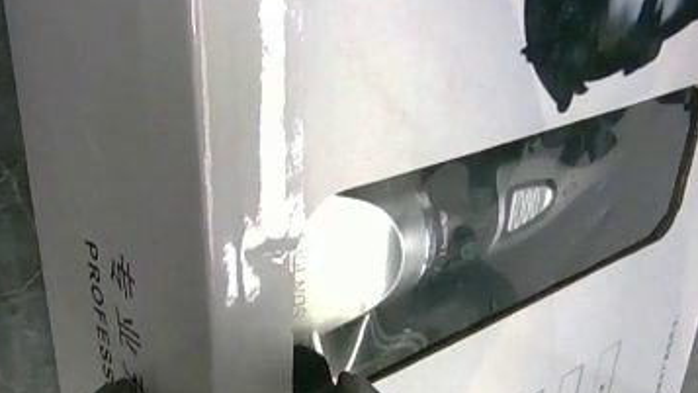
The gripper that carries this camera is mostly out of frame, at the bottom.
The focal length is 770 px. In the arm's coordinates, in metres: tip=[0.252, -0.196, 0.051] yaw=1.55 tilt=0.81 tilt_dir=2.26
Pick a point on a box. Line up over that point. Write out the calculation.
Box: pixel (397, 18)
Where the gripper would land: (233, 390)
Gap right in the picture ~ 0.024 m
Gap up in the picture ~ 0.068 m
Picture right, in the arm's axes = (cos(yaw), sin(yaw)) = (cos(1.55), sin(1.55)) = (0.021, 1.000)
Picture up, in the arm's axes = (-sin(yaw), cos(yaw)) = (-1.000, 0.021)
Move = gap right * picture right + gap up * picture up = 0.024 * (0.021, 1.000) + 0.068 * (-1.000, 0.021) = (-0.067, 0.025) m
New position = tip + move = (0.252, -0.196) + (-0.067, 0.025) = (0.185, -0.171) m
Length of the move = sqrt((-0.067)**2 + 0.025**2) = 0.072 m
Already lined up (within 0.02 m)? 0.072 >= 0.02, so no
